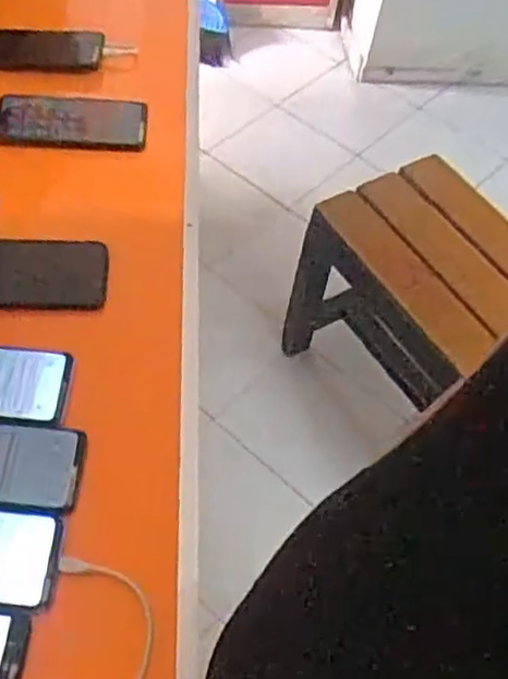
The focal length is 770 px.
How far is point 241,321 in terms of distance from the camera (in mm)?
1777

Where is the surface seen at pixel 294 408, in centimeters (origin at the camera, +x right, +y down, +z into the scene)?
(9.0, 15.6, 175.9)

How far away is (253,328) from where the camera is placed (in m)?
1.79

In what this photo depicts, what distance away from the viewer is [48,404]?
2.161 feet

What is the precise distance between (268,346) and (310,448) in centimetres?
24.8

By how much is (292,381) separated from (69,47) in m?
0.97

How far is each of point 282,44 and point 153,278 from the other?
75.87 inches

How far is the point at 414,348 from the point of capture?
161.1 cm

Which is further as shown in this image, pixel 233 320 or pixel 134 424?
pixel 233 320

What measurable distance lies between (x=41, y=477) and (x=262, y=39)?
227.6 centimetres

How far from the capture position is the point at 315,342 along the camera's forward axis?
1.81m

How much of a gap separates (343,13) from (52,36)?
6.239 ft

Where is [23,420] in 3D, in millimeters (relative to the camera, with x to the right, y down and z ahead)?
(-198, 70, 648)

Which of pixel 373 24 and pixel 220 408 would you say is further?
pixel 373 24

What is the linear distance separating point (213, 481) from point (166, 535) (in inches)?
11.59

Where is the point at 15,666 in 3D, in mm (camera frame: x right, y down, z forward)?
(-171, 235, 539)

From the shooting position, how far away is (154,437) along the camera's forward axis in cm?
111.4

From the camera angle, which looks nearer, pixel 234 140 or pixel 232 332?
pixel 232 332

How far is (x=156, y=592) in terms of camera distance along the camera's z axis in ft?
3.73

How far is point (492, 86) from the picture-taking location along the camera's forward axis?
8.618ft

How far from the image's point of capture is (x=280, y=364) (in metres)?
1.78

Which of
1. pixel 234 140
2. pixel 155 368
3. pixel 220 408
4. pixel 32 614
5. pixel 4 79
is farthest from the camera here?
pixel 234 140

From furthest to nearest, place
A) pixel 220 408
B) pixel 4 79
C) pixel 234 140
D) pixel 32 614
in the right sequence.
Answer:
1. pixel 234 140
2. pixel 220 408
3. pixel 4 79
4. pixel 32 614
